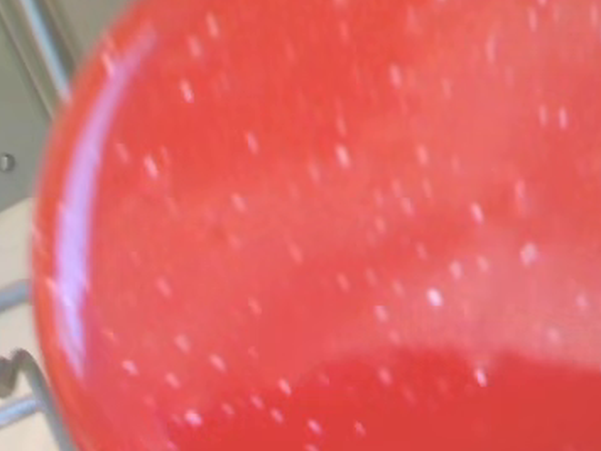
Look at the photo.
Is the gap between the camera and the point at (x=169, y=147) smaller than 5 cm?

No

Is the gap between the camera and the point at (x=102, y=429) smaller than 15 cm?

Yes

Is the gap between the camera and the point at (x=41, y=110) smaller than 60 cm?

Yes

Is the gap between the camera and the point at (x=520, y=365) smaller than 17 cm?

Yes

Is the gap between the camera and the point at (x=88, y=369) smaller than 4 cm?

No

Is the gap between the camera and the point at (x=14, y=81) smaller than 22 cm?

No

